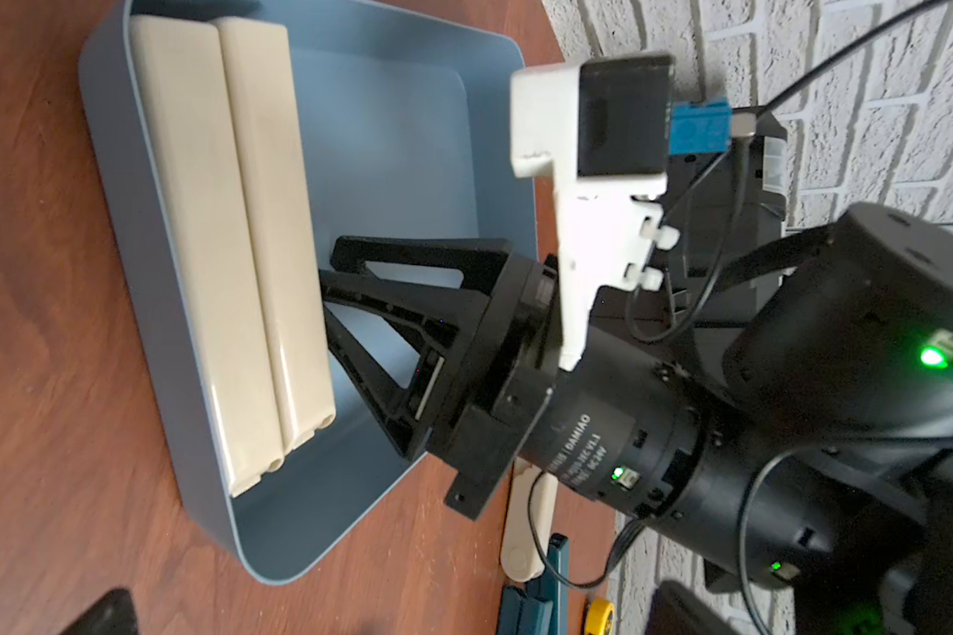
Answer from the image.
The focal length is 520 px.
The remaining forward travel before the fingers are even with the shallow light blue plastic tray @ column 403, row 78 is 10.1 in.
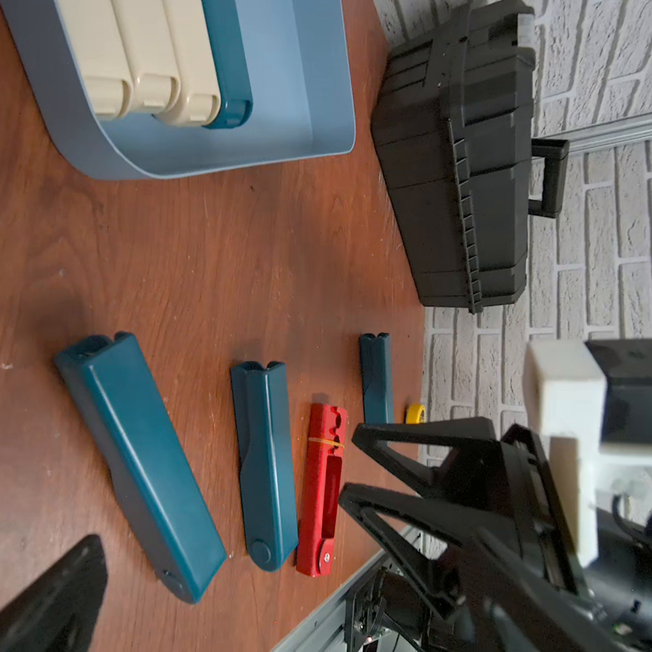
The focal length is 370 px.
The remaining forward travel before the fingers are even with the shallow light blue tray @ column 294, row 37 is 13.1 in.
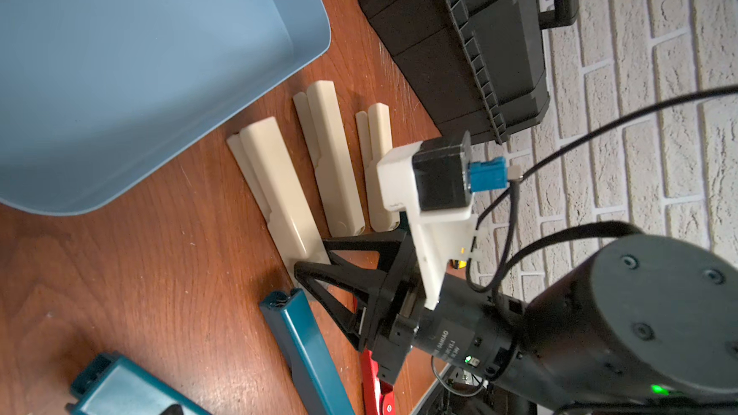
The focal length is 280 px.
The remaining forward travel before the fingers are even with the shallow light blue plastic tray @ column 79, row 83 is 4.4 in.
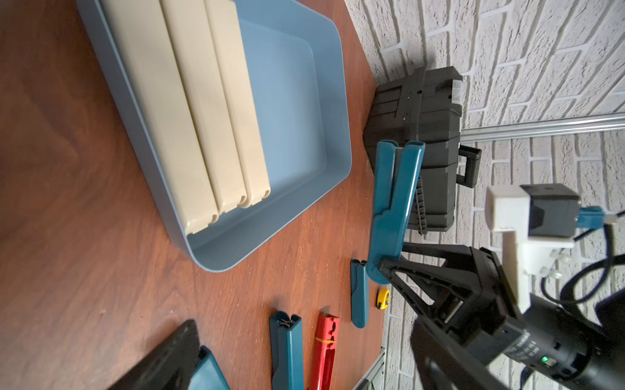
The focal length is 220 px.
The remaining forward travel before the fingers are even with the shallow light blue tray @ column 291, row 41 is 10.4 in.
